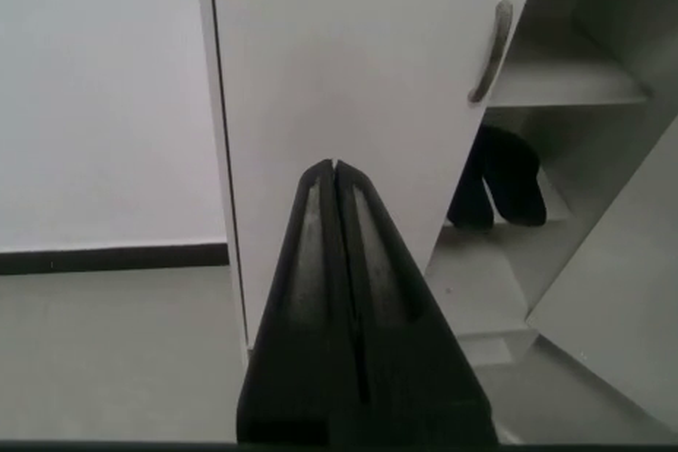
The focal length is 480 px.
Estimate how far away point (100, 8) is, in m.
0.635
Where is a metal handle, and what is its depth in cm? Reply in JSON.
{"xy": [503, 9], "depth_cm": 37.8}
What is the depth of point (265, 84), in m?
0.410
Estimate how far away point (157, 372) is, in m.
0.888
